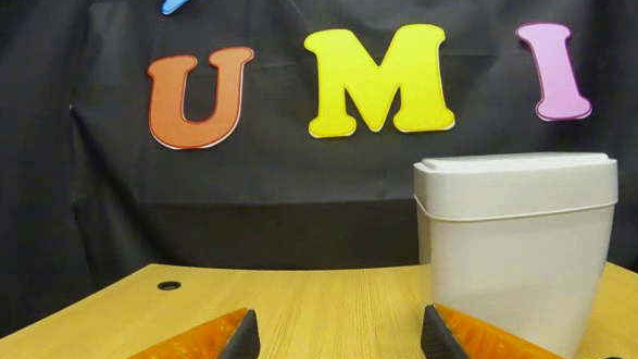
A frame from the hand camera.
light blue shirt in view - NO
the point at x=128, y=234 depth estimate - 806 millimetres
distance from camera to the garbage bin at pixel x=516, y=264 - 250 millimetres
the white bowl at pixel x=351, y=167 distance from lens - Not found
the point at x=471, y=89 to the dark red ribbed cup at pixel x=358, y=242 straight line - Not in the image
